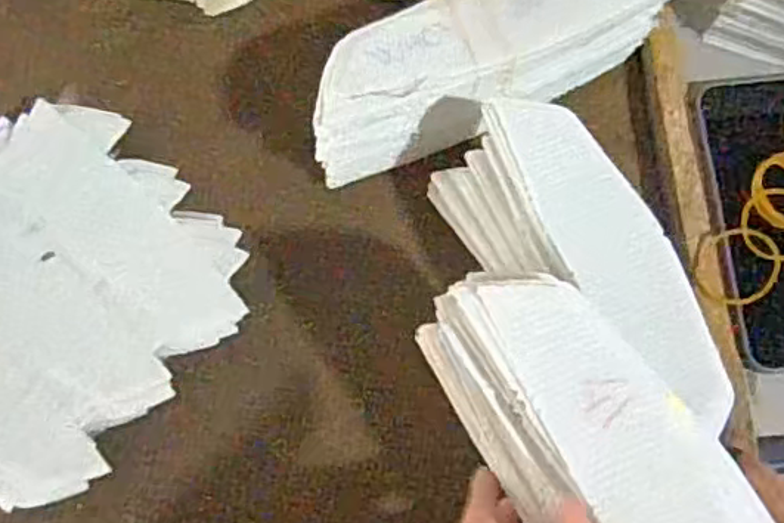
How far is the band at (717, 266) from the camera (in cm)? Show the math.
Opposite edges: (690, 268), (782, 268)
Real size ≈ 4.8 cm
Apparent size = 782 - 690 = 92 px
Focal length ≈ 830 px
Depth = focal length × real size / apparent size = 830 × 4.8 / 92 = 43.3 cm
